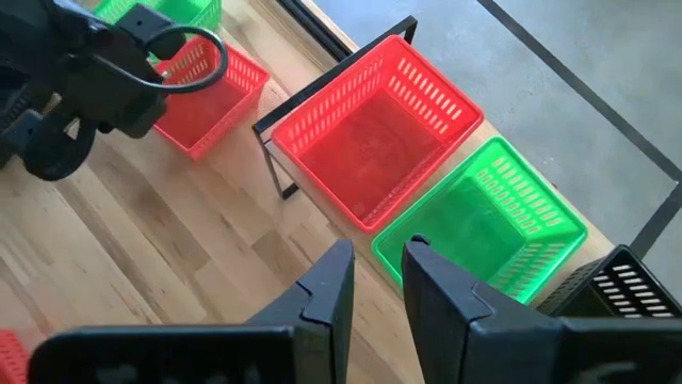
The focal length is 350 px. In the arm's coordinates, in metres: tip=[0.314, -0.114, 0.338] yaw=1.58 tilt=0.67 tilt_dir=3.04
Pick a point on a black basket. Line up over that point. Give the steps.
Black basket: at (612, 288)
Where the gripper would land: (331, 290)
Gap right in the image ≈ 0.246 m
Gap up in the image ≈ -0.002 m
Image right, in the arm's axes = (cos(yaw), sin(yaw)) = (cos(1.58), sin(1.58)) = (-0.009, 1.000)
Image up, in the arm's axes = (-sin(yaw), cos(yaw)) = (-1.000, -0.009)
Move = gap right * image right + gap up * image up = 0.246 * (-0.009, 1.000) + (-0.002) * (-1.000, -0.009) = (0.000, 0.246) m
Goal = tip + move = (0.314, -0.114) + (0.000, 0.246) = (0.314, 0.132) m
Distance to move = sqrt(0.000^2 + 0.246^2) = 0.246 m
Already lined up (within 0.02 m)? 0.246 >= 0.02, so no
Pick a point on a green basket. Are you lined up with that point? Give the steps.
Green basket: at (493, 218)
Where the gripper would land: (331, 290)
Gap right in the image ≈ 0.153 m
Gap up in the image ≈ 0.066 m
Image right, in the arm's axes = (cos(yaw), sin(yaw)) = (cos(1.58), sin(1.58)) = (-0.009, 1.000)
Image up, in the arm's axes = (-sin(yaw), cos(yaw)) = (-1.000, -0.009)
Move = gap right * image right + gap up * image up = 0.153 * (-0.009, 1.000) + 0.066 * (-1.000, -0.009) = (-0.067, 0.152) m
Goal = tip + move = (0.314, -0.114) + (-0.067, 0.152) = (0.247, 0.038) m
Distance to move = sqrt((-0.067)^2 + 0.152^2) = 0.166 m
Lined up (within 0.02 m)? 0.166 >= 0.02, so no
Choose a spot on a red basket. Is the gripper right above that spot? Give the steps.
Red basket: at (370, 134)
Where the gripper would land: (331, 290)
Gap right in the image ≈ 0.029 m
Gap up in the image ≈ 0.147 m
Image right, in the arm's axes = (cos(yaw), sin(yaw)) = (cos(1.58), sin(1.58)) = (-0.009, 1.000)
Image up, in the arm's axes = (-sin(yaw), cos(yaw)) = (-1.000, -0.009)
Move = gap right * image right + gap up * image up = 0.029 * (-0.009, 1.000) + 0.147 * (-1.000, -0.009) = (-0.147, 0.028) m
Goal = tip + move = (0.314, -0.114) + (-0.147, 0.028) = (0.167, -0.086) m
Distance to move = sqrt((-0.147)^2 + 0.028^2) = 0.150 m
Lined up (within 0.02 m)? 0.150 >= 0.02, so no
